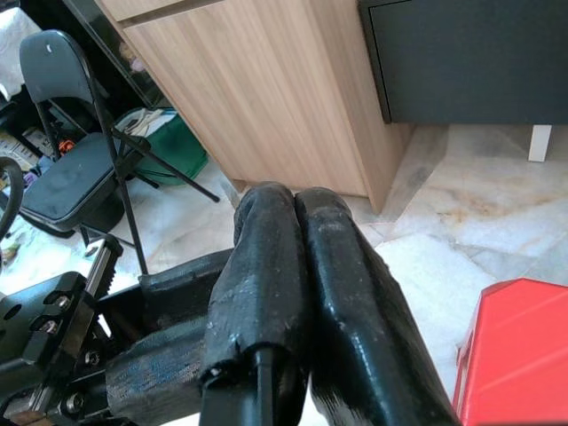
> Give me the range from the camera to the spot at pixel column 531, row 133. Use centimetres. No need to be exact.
106 centimetres
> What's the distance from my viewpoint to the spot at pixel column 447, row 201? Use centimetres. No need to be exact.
103 centimetres
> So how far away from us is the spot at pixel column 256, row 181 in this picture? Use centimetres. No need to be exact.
128 centimetres
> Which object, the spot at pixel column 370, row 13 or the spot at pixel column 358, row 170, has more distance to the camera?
the spot at pixel column 358, row 170
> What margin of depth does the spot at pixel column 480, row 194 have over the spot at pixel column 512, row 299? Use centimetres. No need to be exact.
60 centimetres
